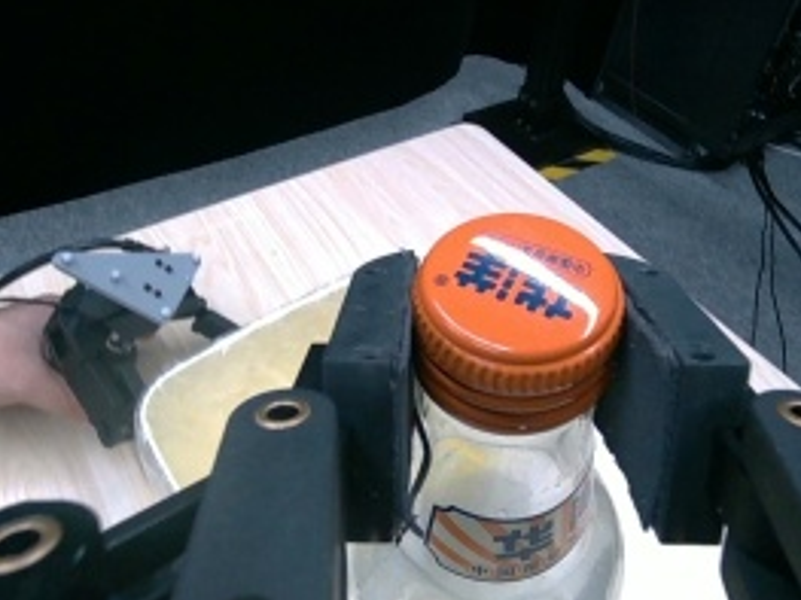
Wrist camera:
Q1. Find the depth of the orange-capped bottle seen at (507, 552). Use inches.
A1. Approximately 3.9 inches.

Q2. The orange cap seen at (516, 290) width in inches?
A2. Approximately 1.0 inches.

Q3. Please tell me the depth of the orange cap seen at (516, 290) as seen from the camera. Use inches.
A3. Approximately 3.5 inches.

